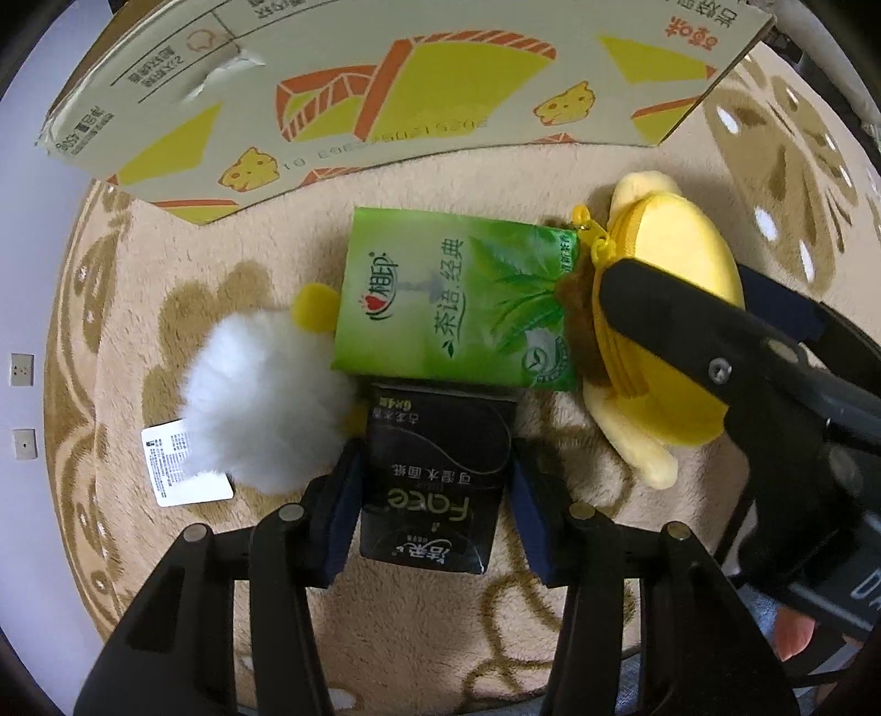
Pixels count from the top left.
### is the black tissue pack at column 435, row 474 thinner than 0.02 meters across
no

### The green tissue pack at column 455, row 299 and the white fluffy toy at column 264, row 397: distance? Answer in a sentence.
They're about 0.060 meters apart.

